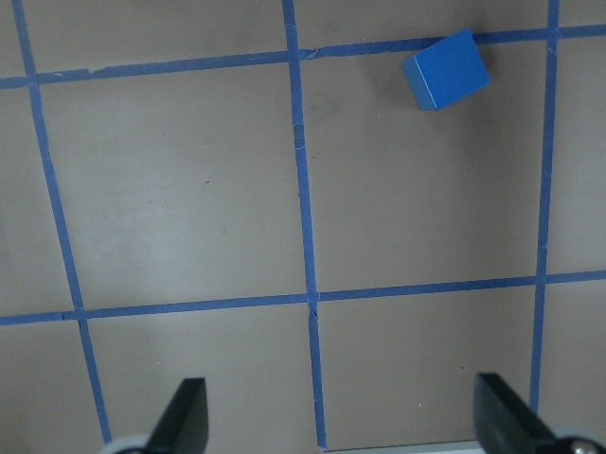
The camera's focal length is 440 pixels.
<question>How broad is the blue block? A rough figure will do. Tell me briefly.</question>
<answer>Roughly 6cm.</answer>
<question>How far away from the viewer does the blue block sit? A rough figure will do. Tell me briefly.</question>
<answer>About 36cm from the camera.</answer>
